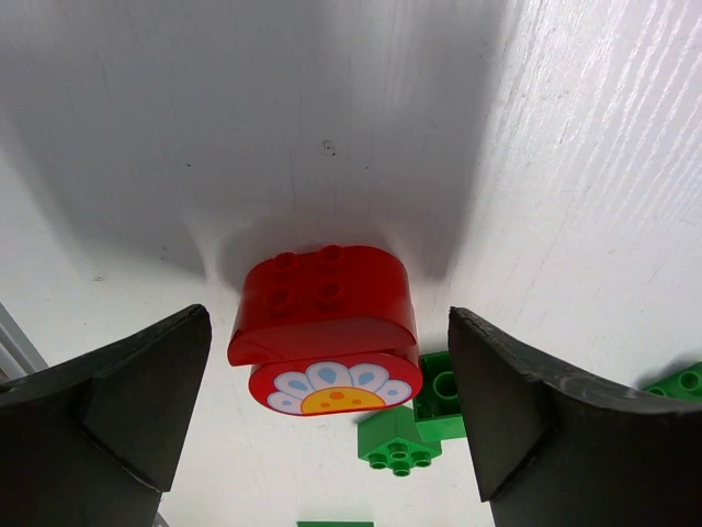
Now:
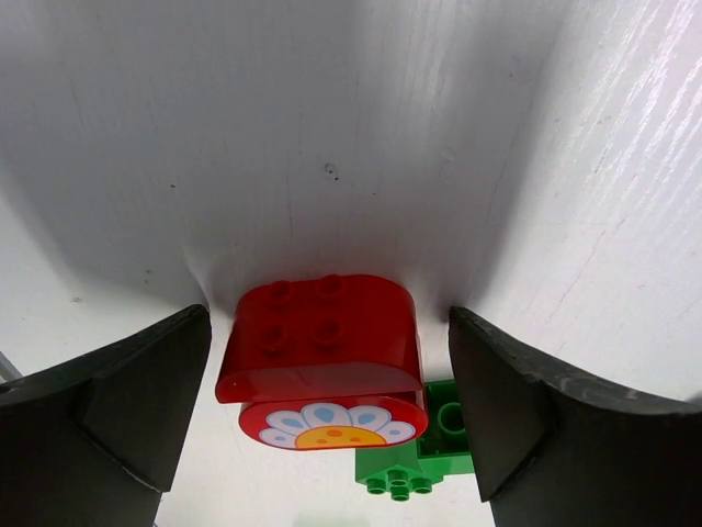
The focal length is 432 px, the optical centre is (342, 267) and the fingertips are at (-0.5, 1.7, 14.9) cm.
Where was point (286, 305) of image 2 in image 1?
[291, 273]
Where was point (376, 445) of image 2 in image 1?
[376, 407]
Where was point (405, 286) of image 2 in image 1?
[398, 256]
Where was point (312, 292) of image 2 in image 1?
[313, 261]
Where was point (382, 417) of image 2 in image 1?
[380, 376]
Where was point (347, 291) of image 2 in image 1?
[345, 259]
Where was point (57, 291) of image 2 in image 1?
[78, 271]
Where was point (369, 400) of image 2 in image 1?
[368, 357]
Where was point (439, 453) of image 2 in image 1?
[435, 417]
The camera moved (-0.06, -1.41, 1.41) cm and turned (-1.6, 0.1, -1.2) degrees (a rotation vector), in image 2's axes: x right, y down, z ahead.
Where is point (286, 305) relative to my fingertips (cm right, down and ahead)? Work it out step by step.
In image 1: (291, 273)
Lens distortion: small
Corrected for the turn = (291, 273) rotated by (1.6, -0.1, 1.2) degrees = (290, 260)
Parallax in y = 260 − 305 = -45 px
Pixels from centre = 260 − 267 = -7 px
Depth = (focal length × move down − pixels from centre × move ahead) / parallax = (432 × (-1.41) − (-7) × 1.41) / (-45) = (-609.12 − (-9.87)) / (-45) = -599.25 / (-45) = 13.3 cm
Right of the camera = (x − centre x) × depth / focal length = (286 − 342) × 13.3 / 432 = -1.7 cm
Down from the camera = (y − centre y) × depth / focal length = (305 − 267) × 13.3 / 432 = 1.2 cm
Offset = (right, down, depth) − fingertips = (-1.7, 1.2, 13.3) − (-0.5, 1.7, 14.9) = (-1.2, -0.5, -1.6) cm
Would closing now pinch that exact spot? maybe
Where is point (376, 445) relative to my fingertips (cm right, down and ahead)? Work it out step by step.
In image 1: (376, 407)
Lens distortion: small
Corrected for the turn = (376, 407) rotated by (1.6, -0.1, 1.2) degrees = (372, 394)
Parallax in y = 394 − 445 = -51 px
Pixels from centre = 394 − 267 = 127 px
Depth = (focal length × move down − pixels from centre × move ahead) / parallax = (432 × (-1.41) − 127 × 1.41) / (-51) = (-609.12 − 179.07) / (-51) = -788.19 / (-51) = 15.5 cm
Right of the camera = (x − centre x) × depth / focal length = (376 − 342) × 15.5 / 432 = 1.2 cm
Down from the camera = (y − centre y) × depth / focal length = (445 − 267) × 15.5 / 432 = 6.4 cm
Offset = (right, down, depth) − fingertips = (1.2, 6.4, 15.5) − (-0.5, 1.7, 14.9) = (1.7, 4.7, 0.6) cm
Would closing now pinch that exact spot? no
